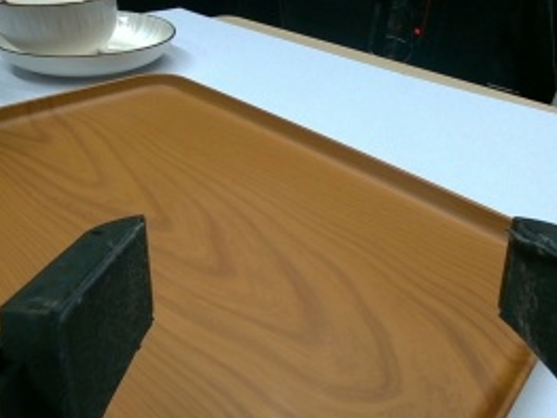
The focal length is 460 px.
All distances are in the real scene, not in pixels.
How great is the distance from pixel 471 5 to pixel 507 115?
4.006 feet

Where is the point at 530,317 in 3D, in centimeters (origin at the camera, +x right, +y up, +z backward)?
(4.9, -2.1, -8.9)

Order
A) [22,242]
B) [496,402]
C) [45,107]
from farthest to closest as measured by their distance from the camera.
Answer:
[45,107], [22,242], [496,402]

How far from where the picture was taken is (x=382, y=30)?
1546mm

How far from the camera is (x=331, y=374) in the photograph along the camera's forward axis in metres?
0.181

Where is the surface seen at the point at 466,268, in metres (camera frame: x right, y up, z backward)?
(0.099, -0.031, -0.239)

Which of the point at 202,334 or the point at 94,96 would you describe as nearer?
the point at 202,334

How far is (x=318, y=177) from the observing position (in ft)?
1.014

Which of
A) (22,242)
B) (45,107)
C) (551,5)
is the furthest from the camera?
(551,5)

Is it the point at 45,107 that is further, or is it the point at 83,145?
the point at 45,107

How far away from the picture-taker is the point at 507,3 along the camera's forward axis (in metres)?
1.391

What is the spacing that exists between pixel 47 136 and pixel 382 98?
0.291m

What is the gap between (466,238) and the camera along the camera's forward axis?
10.26 inches

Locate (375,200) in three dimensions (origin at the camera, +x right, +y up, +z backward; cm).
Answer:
(6.1, 0.5, -28.8)

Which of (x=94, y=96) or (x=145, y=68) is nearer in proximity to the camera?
(x=94, y=96)

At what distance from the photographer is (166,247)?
9.52 inches

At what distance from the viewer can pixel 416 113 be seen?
41.2cm

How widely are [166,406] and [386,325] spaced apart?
98mm

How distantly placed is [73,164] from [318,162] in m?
0.166

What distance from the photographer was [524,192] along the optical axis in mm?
310

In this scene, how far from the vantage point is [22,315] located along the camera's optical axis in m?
0.063

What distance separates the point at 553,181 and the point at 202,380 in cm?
28.1

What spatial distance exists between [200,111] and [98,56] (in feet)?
0.387
